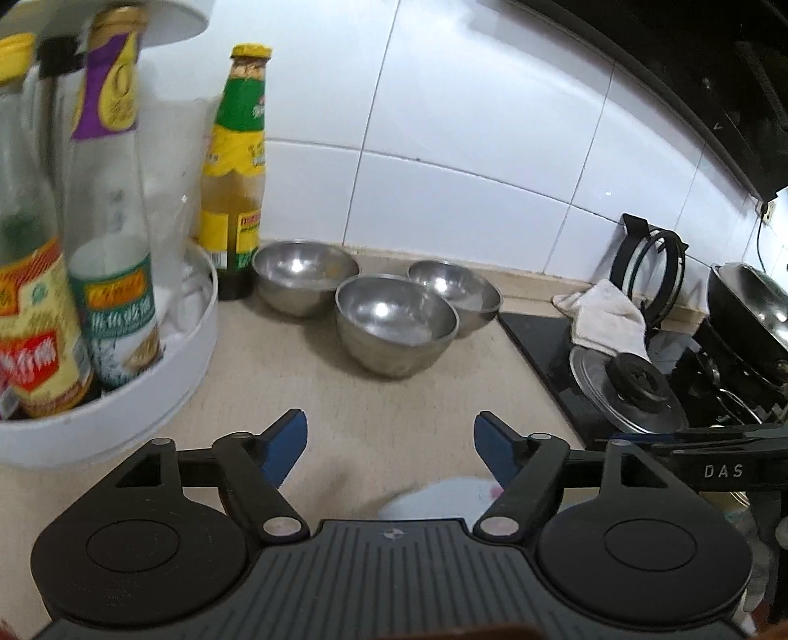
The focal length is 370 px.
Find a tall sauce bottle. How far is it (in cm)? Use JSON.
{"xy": [234, 170], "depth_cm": 29.4}
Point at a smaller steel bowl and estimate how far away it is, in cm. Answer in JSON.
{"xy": [299, 276], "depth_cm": 39.8}
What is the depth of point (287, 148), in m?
0.371
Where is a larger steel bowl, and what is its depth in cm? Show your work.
Pixel: (395, 325)
Opposite edges: (335, 297), (442, 351)
Span in the image = √((442 - 335)² + (351 - 297)²) = 120 px
Actual span ≈ 10.7 cm
Distance from the camera = focal length × actual span / span in the image = 370 × 10.7 / 120 = 33.0 cm
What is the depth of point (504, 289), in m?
0.550
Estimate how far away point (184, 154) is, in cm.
22.0
